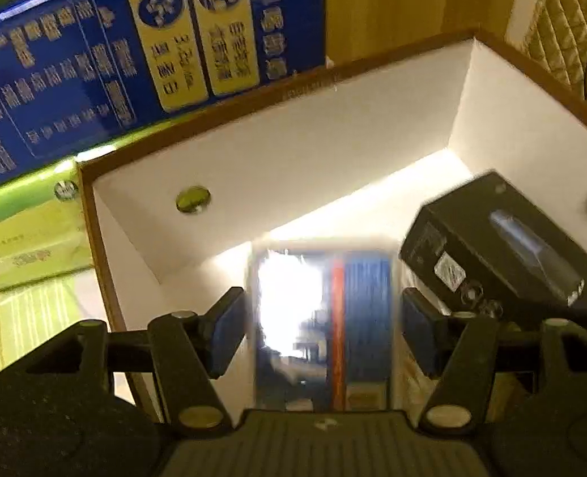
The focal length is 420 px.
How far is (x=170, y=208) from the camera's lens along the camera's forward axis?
0.224 metres

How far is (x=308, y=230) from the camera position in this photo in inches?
11.36

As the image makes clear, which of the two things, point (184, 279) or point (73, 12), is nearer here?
point (73, 12)

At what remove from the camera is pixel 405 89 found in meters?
0.238

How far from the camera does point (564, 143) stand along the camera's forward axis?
8.04 inches

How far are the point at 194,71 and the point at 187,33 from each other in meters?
0.022

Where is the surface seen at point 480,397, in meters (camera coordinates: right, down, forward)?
(0.032, 0.029, 0.065)

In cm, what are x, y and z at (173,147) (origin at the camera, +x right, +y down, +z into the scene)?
(-5.8, -4.3, 19.4)

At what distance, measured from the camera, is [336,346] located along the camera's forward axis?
13.0 centimetres

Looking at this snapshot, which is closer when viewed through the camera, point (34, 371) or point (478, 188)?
point (34, 371)

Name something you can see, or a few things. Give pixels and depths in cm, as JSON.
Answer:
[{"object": "blue dental floss pick box", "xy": [326, 326], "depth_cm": 13.3}, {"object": "blue milk carton", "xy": [96, 71], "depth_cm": 17.7}, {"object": "light green pack", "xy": [11, 247], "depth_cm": 23.3}]

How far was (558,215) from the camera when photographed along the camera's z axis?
0.235 m

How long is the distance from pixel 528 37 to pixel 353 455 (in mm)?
703

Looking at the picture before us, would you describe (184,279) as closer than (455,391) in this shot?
No

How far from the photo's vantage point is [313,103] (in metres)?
0.214

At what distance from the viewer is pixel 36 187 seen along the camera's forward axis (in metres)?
0.209

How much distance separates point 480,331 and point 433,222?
13.5 cm

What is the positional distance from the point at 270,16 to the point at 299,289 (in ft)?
0.442
